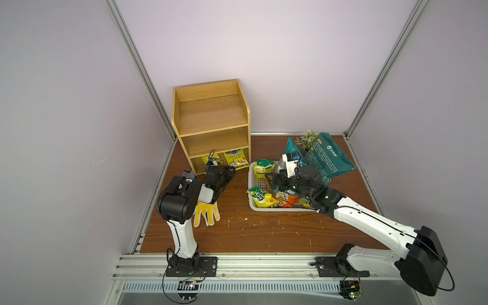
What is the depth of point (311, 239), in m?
0.818
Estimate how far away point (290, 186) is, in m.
0.674
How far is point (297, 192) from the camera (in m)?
0.656
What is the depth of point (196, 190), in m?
0.559
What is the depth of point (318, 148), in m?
0.825
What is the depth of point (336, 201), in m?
0.554
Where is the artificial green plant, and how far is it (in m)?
(306, 141), 0.968 m
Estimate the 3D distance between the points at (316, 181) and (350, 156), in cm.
72.4
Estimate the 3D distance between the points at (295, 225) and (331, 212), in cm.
35.3
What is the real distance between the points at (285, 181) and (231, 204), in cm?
37.2
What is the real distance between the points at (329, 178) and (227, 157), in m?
0.555
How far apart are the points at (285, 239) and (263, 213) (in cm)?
14.9
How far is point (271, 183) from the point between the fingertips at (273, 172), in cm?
7.8
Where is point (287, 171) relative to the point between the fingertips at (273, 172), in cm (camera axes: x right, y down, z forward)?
4.1, -1.2, -9.2
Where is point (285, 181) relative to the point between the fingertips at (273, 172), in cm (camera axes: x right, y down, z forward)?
3.4, 2.2, -9.4
